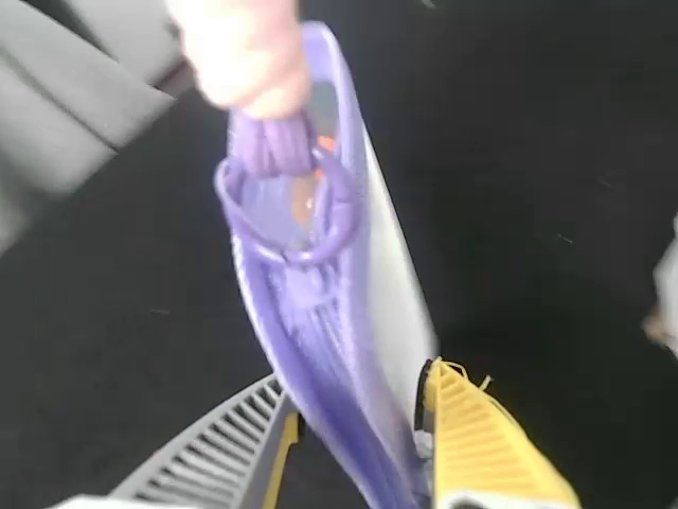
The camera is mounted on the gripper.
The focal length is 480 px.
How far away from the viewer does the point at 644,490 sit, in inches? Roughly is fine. 9 in.
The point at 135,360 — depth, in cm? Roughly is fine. 37 cm.
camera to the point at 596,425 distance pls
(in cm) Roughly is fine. 26 cm.
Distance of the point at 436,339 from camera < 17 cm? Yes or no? No.
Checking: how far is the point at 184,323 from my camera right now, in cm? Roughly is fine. 38 cm.
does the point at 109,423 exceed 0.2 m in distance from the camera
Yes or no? Yes.
